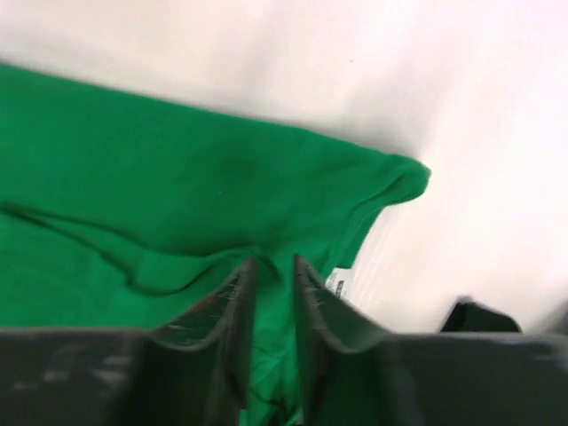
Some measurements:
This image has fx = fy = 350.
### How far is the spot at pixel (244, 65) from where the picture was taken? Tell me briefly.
Somewhere near 15.0 cm.

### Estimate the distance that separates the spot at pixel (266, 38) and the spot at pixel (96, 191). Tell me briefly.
I'd say 9.8 cm.

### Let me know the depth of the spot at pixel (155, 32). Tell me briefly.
Its depth is about 13.8 cm.

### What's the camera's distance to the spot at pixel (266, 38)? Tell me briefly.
14.9 cm, roughly.

